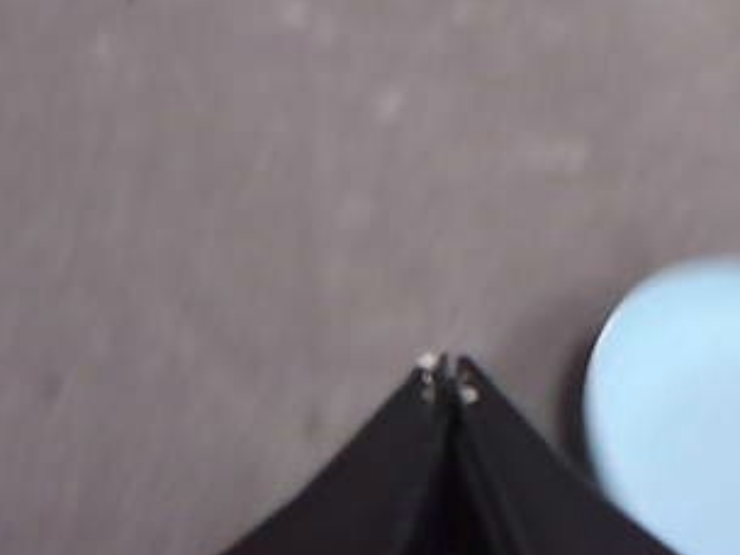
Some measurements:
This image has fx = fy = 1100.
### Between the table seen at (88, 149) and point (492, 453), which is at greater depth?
The table seen at (88, 149) lies farther out.

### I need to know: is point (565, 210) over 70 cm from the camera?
no

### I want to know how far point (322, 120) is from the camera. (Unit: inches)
Point (322, 120) sits about 18.0 in away.

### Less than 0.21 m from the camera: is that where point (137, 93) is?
no

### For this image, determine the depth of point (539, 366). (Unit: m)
About 0.371 m.

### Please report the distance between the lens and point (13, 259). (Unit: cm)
Looks like 34.7 cm.

